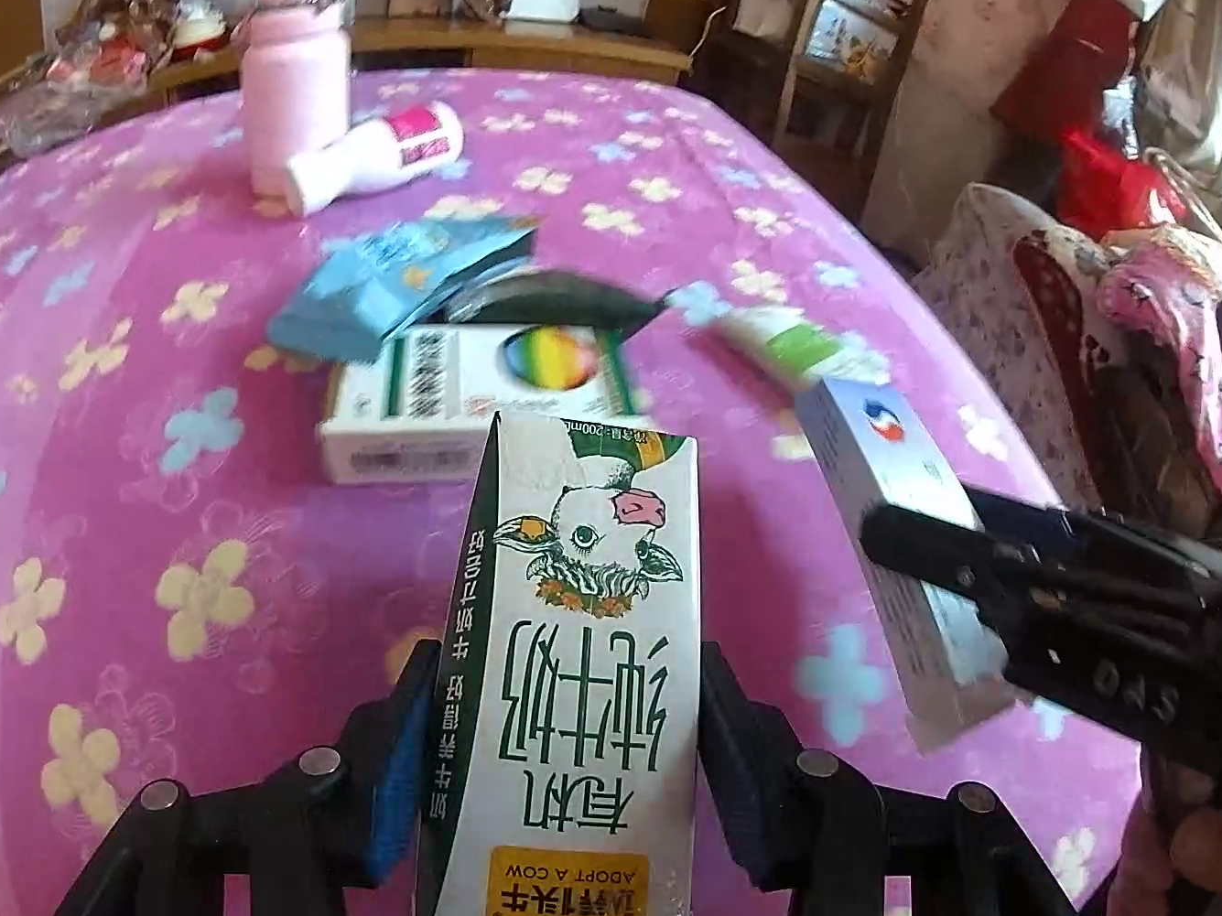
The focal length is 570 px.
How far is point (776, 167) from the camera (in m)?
0.453
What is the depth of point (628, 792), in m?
0.089
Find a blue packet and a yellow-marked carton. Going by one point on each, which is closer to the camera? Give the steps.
Blue packet: at (389, 280), depth ≈ 17.9 cm
Yellow-marked carton: at (562, 726), depth ≈ 9.3 cm
Compare the depths: 9.3 < 17.9
Closer: yellow-marked carton
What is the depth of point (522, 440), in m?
0.120
